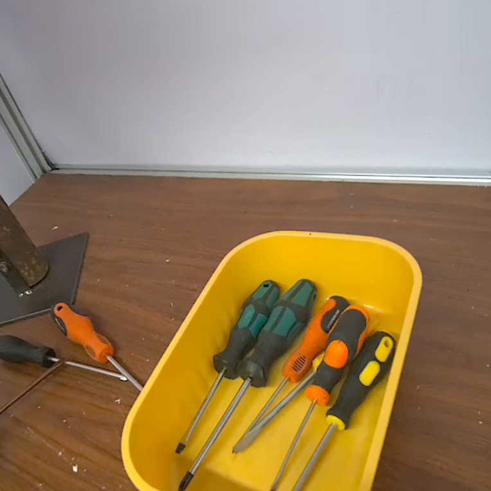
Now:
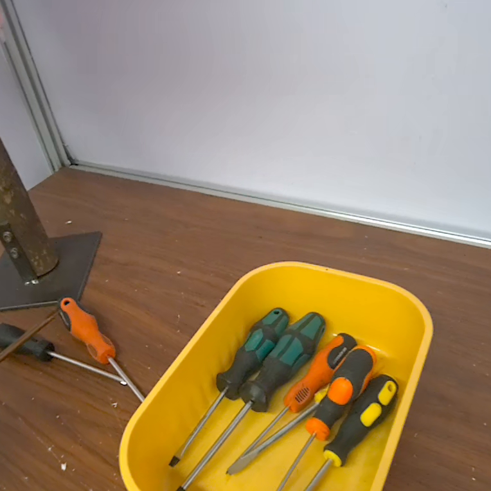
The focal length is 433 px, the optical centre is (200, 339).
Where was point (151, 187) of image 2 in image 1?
[133, 179]
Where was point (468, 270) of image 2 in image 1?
[459, 212]
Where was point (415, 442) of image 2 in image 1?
[418, 394]
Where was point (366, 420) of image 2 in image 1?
[365, 380]
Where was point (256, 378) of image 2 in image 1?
[252, 354]
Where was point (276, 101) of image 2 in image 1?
[242, 71]
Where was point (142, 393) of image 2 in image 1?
[141, 386]
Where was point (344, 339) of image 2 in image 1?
[336, 302]
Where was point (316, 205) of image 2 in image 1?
[298, 170]
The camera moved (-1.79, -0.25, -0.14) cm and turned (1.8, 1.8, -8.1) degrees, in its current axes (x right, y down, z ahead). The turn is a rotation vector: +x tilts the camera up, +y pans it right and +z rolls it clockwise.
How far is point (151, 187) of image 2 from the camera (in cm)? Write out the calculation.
Match in image 1: (133, 179)
Lens distortion: small, but non-square pixels can throw off triangulation
Estimated depth ≈ 74.2 cm
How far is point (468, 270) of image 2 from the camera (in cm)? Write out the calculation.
Match in image 1: (459, 212)
Lens distortion: small, but non-square pixels can throw off triangulation
Estimated depth ≈ 46.3 cm
